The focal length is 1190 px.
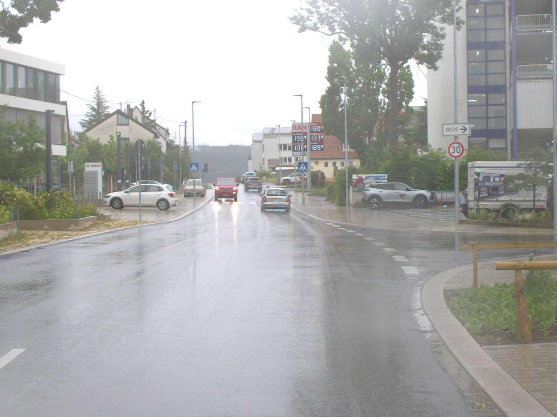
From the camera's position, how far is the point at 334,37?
253 feet

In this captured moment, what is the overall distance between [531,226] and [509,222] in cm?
122

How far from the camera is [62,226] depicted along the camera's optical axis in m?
38.3

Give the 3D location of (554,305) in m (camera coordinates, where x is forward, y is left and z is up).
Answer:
(13.78, -3.18, -1.12)

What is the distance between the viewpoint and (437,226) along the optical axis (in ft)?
138

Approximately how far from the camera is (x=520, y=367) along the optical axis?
32.8 feet

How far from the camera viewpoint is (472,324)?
13072 mm

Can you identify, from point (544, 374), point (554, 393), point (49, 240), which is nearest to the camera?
point (554, 393)

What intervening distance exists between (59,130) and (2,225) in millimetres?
40641

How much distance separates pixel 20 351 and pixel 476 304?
6.30m

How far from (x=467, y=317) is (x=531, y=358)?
9.04 feet

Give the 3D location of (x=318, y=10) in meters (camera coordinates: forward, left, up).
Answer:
(76.64, -2.56, 12.63)

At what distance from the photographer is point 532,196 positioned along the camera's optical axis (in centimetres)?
4262

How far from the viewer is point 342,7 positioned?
79.5 meters

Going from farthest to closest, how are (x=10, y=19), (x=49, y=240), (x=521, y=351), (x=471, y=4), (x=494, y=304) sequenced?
(x=471, y=4)
(x=49, y=240)
(x=10, y=19)
(x=494, y=304)
(x=521, y=351)

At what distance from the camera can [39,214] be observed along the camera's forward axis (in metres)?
38.8

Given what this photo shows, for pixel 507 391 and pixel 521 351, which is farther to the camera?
pixel 521 351

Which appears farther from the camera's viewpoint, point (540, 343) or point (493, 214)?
point (493, 214)

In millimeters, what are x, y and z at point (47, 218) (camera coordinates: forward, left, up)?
(38924, 7538, -334)

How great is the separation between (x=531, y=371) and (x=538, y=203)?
111 ft

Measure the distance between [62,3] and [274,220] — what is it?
44.9 m

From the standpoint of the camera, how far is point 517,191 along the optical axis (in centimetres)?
4262
